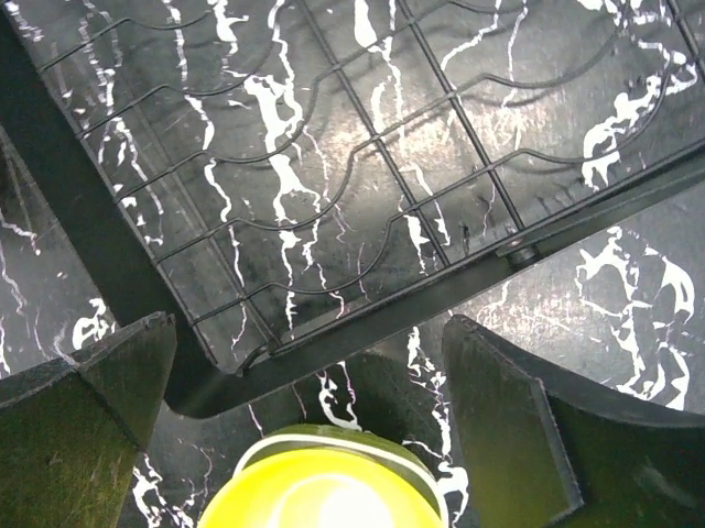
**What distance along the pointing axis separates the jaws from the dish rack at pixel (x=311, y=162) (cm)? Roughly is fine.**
11 centimetres.

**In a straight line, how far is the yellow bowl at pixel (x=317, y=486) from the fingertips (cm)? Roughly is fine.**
12 centimetres.

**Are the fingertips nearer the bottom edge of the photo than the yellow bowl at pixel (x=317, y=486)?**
No.

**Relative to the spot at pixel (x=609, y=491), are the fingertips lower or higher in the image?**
Higher.

